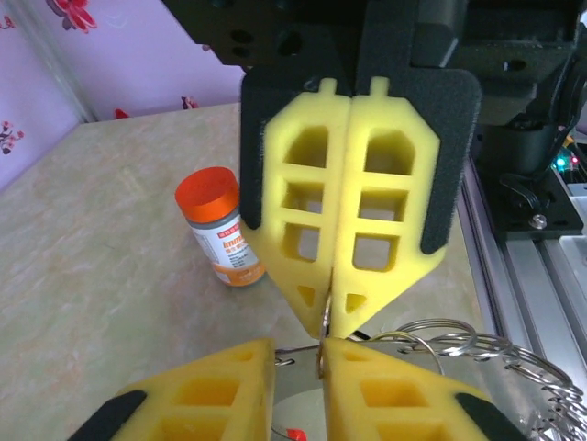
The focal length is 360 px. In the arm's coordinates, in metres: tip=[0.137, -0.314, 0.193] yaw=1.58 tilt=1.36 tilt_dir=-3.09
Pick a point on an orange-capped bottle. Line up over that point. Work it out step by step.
Orange-capped bottle: pixel (220, 230)
Spot straight below the gripper: (297, 333)
Error right in the picture ≈ -0.088 m
Error up in the picture ≈ 0.161 m
Picture right, in the arm's axes = (cos(yaw), sin(yaw)) = (cos(1.58), sin(1.58)) = (-0.009, 1.000)
Picture up, in the arm's axes = (-sin(yaw), cos(yaw)) = (-1.000, -0.009)
Move = error right × picture right + error up × picture up = -0.088 × (-0.009, 1.000) + 0.161 × (-1.000, -0.009) = (-0.160, -0.089) m
Goal = tip + move = (0.137, -0.314) + (-0.160, -0.089) = (-0.023, -0.403) m
Distance to move = √((-0.160)² + (-0.089)²) = 0.183 m
Already lined up (within 0.02 m)? 0.183 ≥ 0.02, so no
